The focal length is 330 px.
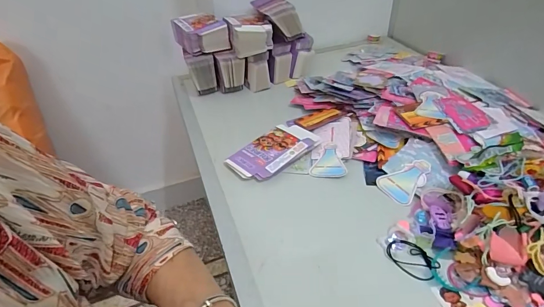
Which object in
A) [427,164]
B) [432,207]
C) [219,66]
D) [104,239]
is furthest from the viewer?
[219,66]

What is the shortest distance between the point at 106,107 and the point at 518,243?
1.115m

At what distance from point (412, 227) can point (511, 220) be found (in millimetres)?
109

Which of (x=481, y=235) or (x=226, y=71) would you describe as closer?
(x=481, y=235)

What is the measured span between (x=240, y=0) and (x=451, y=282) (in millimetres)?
966

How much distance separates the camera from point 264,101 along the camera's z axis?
2.533 feet

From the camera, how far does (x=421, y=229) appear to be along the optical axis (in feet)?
1.450

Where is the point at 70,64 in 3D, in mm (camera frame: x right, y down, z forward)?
(-621, -273, 1028)

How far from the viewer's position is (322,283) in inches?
15.59

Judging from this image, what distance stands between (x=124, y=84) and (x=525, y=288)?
1083 millimetres

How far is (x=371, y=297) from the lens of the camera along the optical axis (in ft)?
1.236

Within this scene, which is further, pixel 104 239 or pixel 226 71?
pixel 226 71

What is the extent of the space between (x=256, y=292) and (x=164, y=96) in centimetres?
79.5

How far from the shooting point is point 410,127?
536mm

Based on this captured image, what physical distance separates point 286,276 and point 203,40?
0.514 meters

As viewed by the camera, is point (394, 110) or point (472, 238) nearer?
point (472, 238)

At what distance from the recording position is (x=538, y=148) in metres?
0.489

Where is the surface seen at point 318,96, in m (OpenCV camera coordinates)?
(0.096, -0.118, 0.688)

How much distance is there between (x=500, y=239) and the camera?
0.384m

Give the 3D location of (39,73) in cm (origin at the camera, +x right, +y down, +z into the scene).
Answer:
(-70.1, -24.1, 100.3)

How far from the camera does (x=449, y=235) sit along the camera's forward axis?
1.390ft

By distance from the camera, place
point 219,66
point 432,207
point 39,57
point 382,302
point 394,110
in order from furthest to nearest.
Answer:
1. point 39,57
2. point 219,66
3. point 394,110
4. point 432,207
5. point 382,302

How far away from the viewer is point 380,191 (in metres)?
0.507
